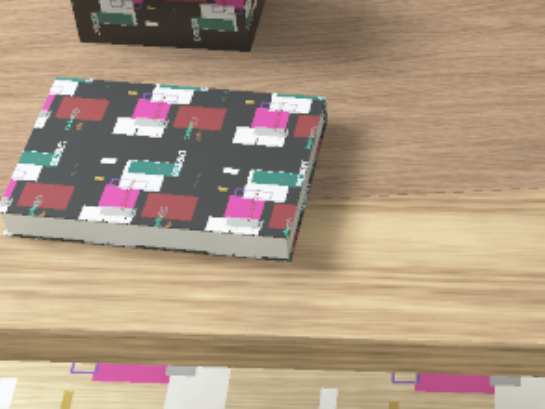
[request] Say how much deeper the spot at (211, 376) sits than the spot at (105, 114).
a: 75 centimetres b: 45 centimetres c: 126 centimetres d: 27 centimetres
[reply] a
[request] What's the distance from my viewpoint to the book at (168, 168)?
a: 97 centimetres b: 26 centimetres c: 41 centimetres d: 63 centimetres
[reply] a
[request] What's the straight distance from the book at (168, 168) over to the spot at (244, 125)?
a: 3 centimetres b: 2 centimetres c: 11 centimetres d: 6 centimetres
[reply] d
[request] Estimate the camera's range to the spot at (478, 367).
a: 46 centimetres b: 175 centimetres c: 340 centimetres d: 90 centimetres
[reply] d
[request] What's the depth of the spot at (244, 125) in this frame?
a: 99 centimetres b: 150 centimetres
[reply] a
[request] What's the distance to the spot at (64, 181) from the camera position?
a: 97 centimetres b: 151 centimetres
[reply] a
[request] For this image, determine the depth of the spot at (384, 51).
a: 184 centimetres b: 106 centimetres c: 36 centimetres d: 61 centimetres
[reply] b
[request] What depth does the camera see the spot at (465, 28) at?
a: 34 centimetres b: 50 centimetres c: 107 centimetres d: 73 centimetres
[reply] c
